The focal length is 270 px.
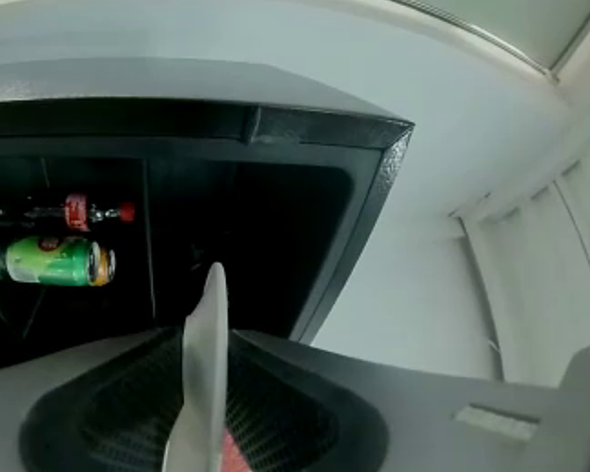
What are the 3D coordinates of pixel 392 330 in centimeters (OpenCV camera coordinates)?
(52.7, 49.9, 149.9)

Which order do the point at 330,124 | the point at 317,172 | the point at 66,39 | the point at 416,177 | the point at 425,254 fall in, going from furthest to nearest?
the point at 425,254
the point at 416,177
the point at 66,39
the point at 317,172
the point at 330,124

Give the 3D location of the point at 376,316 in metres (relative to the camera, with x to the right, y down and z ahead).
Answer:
(0.431, 0.417, 1.492)

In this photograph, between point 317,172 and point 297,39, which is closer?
point 317,172

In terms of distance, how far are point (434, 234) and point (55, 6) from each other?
2.16m

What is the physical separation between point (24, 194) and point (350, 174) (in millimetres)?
406

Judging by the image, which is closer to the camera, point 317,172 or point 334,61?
point 317,172

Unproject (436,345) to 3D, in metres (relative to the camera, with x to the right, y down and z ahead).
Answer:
(0.824, 0.622, 1.579)

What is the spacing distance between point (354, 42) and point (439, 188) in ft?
3.66

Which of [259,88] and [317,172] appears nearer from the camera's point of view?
[259,88]

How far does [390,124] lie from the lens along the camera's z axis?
0.561ft

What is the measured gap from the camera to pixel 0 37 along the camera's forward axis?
0.942 ft

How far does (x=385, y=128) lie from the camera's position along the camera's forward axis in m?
0.17

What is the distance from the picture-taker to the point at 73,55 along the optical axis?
0.41 m

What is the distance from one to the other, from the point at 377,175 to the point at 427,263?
1757 millimetres

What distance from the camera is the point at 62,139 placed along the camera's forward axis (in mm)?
100

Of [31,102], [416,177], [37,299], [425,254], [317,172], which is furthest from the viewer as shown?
[425,254]

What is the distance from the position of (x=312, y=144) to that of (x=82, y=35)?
64.0 cm

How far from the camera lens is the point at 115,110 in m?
0.10

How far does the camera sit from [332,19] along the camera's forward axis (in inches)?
21.40

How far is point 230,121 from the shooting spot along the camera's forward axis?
13.2cm

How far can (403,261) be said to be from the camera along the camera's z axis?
1694 mm

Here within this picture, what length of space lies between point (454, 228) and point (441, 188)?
24.20 inches
